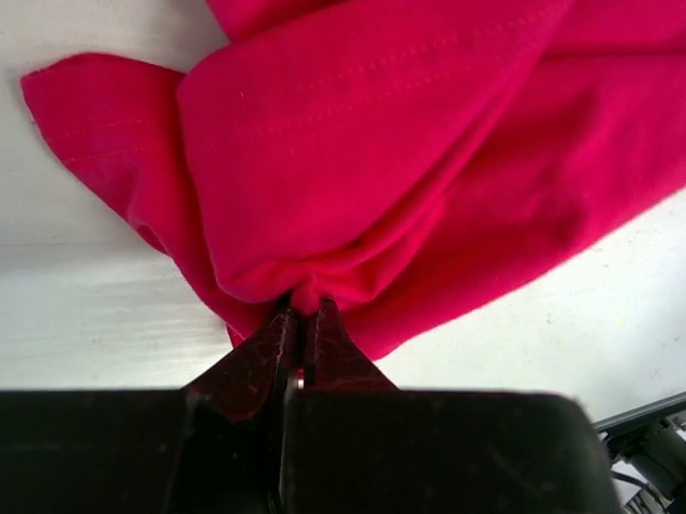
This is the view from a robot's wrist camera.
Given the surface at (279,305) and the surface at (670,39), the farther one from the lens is the surface at (670,39).
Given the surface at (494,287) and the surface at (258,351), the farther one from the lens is the surface at (494,287).
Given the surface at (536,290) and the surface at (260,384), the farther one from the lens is the surface at (536,290).
